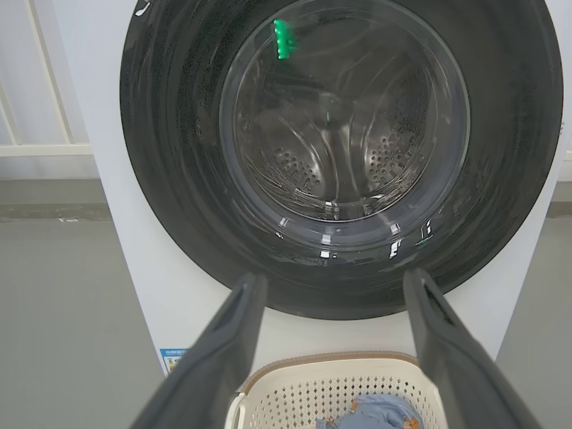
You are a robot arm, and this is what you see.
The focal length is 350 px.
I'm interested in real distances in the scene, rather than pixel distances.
the spot at 135,272 distance from the spot at 172,182:
16.1 centimetres
the spot at 419,186 camera depth:
45.8 centimetres
the spot at 144,354 or the spot at 466,379 in front:
the spot at 466,379
the spot at 190,271 observed depth:
50.2 centimetres
the spot at 172,182 vs the spot at 257,410 nearer camera:
the spot at 172,182
camera-to-spot at 135,272 distance:
51.1 centimetres
